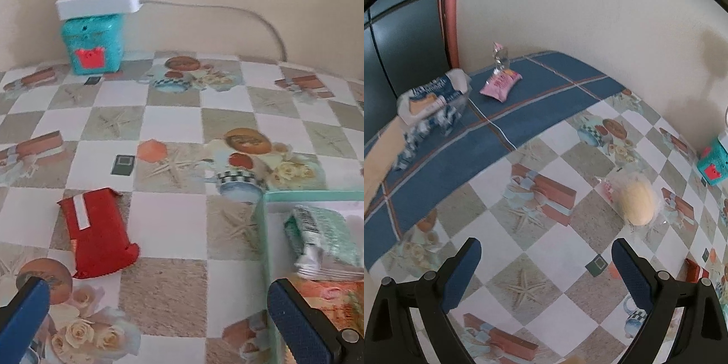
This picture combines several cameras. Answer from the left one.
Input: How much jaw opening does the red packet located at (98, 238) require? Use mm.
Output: about 45 mm
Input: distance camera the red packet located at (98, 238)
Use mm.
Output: about 188 mm
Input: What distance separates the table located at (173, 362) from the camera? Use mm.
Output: about 163 mm
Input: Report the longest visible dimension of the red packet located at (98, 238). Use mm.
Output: about 68 mm
